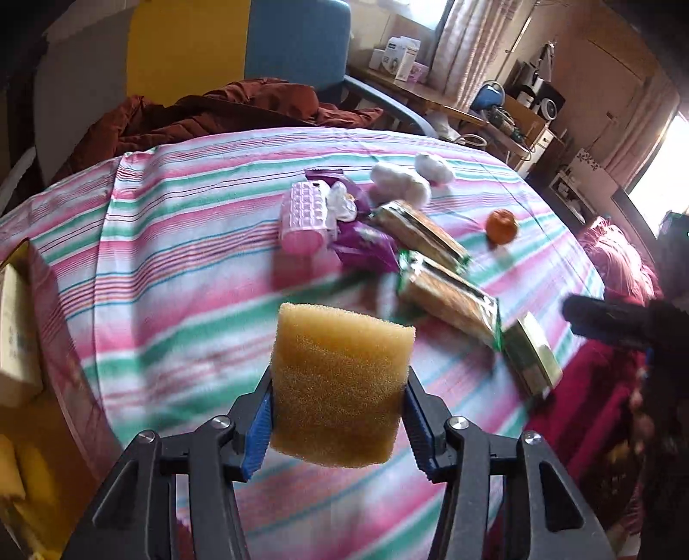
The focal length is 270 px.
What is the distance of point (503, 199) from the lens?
16.48 inches

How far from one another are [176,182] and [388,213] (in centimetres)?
22.7

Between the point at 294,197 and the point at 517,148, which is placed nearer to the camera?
the point at 294,197

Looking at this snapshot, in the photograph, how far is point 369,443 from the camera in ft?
0.303

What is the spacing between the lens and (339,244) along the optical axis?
0.191 m

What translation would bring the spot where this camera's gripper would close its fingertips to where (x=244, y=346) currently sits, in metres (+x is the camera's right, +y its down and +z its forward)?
(-0.059, -0.006, 0.029)

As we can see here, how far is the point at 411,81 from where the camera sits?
92.7 centimetres

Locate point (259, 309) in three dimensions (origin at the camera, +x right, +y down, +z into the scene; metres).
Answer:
(-0.054, 0.006, 0.177)

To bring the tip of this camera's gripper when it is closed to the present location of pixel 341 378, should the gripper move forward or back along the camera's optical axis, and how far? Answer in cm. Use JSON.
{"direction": "back", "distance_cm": 4.0}

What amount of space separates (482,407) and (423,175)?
0.322 metres

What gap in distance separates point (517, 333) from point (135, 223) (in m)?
0.374

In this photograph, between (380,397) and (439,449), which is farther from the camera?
(380,397)

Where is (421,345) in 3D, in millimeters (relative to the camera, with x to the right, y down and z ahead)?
(63, 34, 194)

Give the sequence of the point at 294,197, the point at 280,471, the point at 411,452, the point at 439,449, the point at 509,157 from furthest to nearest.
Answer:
the point at 509,157
the point at 294,197
the point at 411,452
the point at 280,471
the point at 439,449

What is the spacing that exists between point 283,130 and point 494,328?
381 millimetres

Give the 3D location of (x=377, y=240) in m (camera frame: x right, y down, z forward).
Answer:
(0.029, -0.046, 0.195)

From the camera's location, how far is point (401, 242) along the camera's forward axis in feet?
0.829

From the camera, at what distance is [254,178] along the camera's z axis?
0.255m

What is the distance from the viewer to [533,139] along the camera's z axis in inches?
52.76

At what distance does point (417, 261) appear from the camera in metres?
0.220

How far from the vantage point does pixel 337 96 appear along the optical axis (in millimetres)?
769

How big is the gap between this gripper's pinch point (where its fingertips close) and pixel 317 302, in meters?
0.072

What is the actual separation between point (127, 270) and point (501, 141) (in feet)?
6.373

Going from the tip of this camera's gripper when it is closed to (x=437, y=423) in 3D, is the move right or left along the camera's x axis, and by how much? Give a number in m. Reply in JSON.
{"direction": "right", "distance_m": 0.032}

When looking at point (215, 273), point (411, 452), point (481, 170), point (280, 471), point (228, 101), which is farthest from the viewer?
point (481, 170)

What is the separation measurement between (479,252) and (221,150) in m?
0.348
